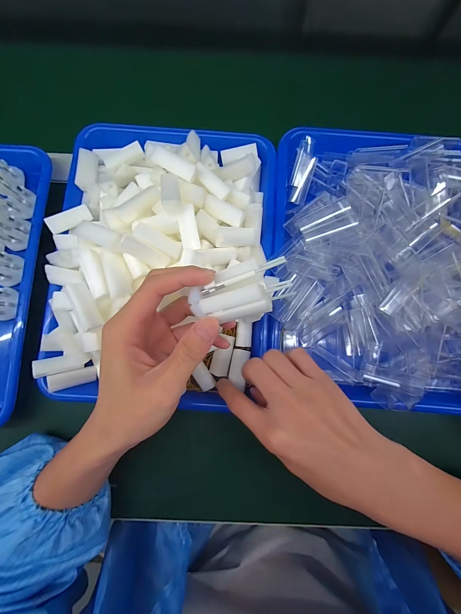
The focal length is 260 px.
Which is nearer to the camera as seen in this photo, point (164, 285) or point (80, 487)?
point (164, 285)

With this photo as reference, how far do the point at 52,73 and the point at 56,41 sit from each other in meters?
0.083

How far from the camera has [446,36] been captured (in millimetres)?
957

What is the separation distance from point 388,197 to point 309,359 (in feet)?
0.663

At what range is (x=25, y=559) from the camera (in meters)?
0.203

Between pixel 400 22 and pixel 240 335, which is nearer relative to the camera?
pixel 240 335

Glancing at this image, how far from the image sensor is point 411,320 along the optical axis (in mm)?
279

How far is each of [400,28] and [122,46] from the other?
114.3 centimetres

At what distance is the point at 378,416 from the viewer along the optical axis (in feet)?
1.328

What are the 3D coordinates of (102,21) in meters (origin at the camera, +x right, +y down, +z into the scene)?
(-0.405, -0.904, 0.826)

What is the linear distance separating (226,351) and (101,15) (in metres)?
1.169

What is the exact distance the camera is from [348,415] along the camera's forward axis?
212 mm

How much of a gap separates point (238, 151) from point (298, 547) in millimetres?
535

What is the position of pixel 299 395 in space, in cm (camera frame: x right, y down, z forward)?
(5.5, 7.0, 20.7)

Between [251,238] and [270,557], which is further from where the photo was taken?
[270,557]

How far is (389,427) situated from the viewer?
15.51 inches

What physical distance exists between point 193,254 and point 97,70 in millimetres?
1037

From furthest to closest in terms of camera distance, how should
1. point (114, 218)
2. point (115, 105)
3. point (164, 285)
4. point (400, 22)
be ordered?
point (400, 22), point (115, 105), point (114, 218), point (164, 285)

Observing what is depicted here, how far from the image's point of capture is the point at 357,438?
203mm

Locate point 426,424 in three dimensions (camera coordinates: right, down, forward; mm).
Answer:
(271, 163, 362)

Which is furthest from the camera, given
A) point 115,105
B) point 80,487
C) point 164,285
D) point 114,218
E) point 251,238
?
point 115,105

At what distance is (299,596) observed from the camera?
32.3 centimetres

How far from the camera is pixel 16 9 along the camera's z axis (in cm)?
69.7
